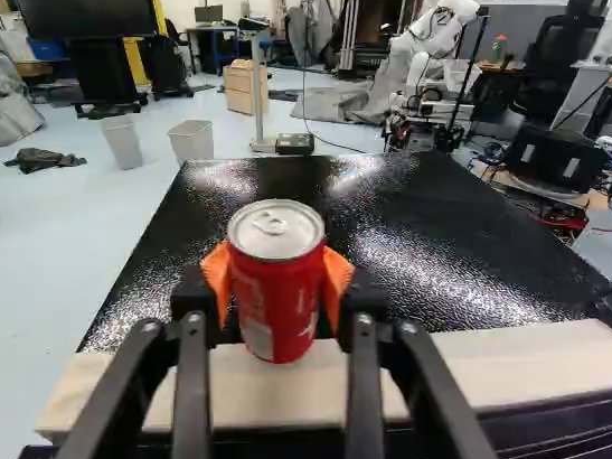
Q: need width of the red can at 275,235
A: about 5.3 cm
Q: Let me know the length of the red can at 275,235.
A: about 11.1 cm
